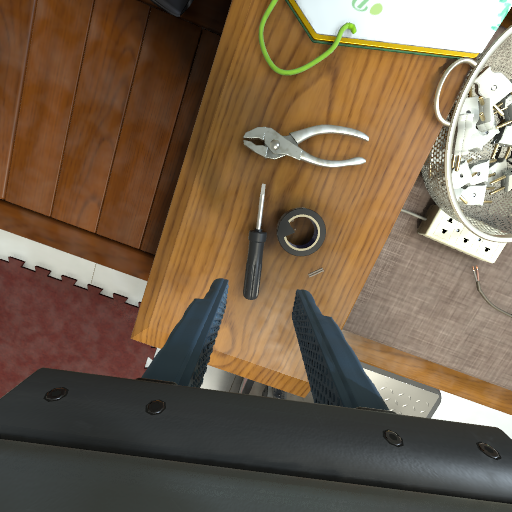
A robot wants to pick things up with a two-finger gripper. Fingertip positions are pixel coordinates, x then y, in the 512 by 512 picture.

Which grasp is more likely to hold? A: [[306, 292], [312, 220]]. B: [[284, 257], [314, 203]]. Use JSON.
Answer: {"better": "B", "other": "finger_hits_object"}

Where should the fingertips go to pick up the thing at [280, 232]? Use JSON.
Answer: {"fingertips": [[277, 256], [322, 205]]}

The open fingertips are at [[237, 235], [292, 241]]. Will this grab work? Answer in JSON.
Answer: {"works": false, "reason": "blocked"}

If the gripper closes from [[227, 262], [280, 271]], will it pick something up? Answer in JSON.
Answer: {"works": true}

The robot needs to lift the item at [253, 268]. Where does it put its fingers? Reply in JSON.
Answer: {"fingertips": [[241, 249], [269, 254]]}

